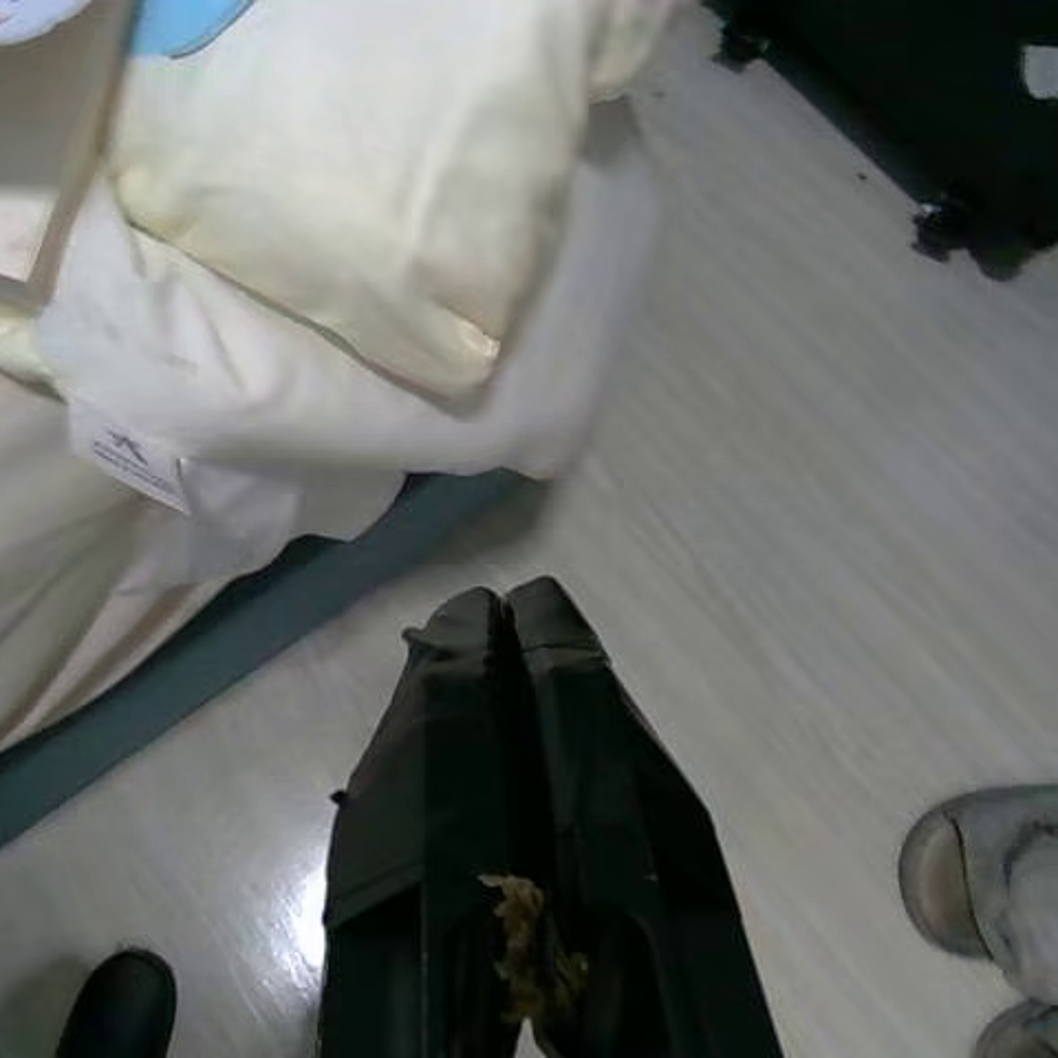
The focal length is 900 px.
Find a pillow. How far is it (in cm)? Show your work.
Position in the image: (360, 159)
Opposite edges: (218, 38), (560, 202)
Size in the image = √((560 − 218)² + (202 − 38)²) = 379 px
Physical size ≈ 11.0 cm
Depth = focal length × physical size / size in the image = 900 × 11.0 / 379 = 26.1 cm
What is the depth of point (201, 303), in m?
0.26
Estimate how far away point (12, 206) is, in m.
0.24
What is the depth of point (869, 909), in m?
0.64
